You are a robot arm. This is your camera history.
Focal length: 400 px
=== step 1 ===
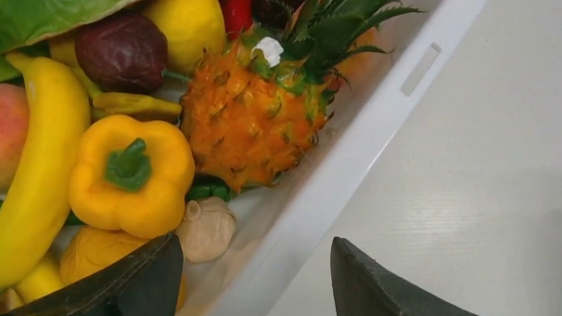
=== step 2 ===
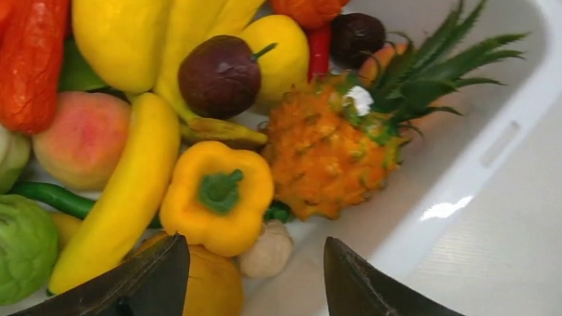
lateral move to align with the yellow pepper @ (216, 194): 0.028 m to the left
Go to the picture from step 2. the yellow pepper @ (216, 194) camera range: 0.251 m
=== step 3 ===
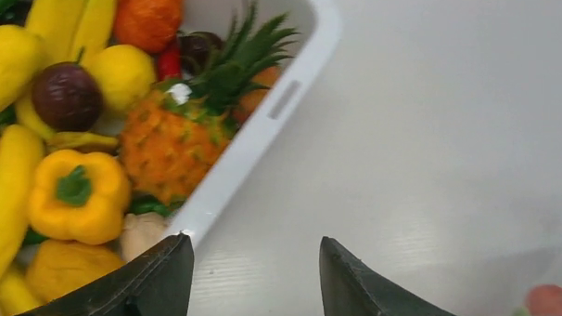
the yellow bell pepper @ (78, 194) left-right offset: 0.139 m to the left
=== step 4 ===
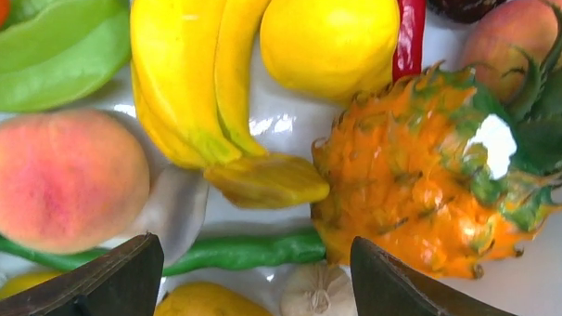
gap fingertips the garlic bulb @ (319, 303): 0.084 m
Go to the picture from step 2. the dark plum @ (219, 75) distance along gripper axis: 0.146 m
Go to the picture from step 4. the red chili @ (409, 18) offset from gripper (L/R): 0.079 m to the right
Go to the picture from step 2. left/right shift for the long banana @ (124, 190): 0.086 m to the left
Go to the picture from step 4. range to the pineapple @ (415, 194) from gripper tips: 0.067 m
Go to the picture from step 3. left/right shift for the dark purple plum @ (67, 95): 0.158 m to the left
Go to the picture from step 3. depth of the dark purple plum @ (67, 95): 0.321 m
